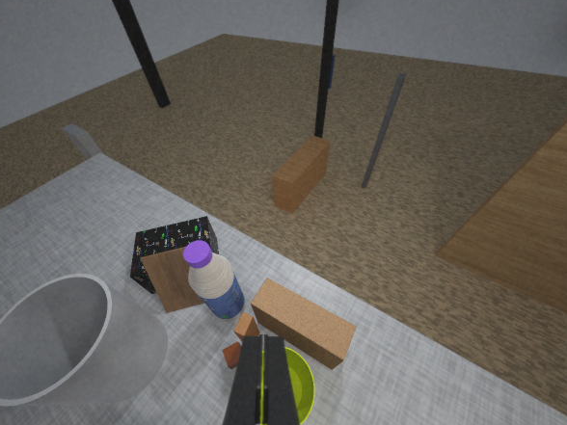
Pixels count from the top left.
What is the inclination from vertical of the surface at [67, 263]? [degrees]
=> 90°
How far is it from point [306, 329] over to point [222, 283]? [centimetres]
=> 11.8 cm
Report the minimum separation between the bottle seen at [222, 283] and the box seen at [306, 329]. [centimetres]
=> 3.2 cm
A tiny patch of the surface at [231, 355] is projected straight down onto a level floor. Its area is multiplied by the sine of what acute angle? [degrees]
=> 90°
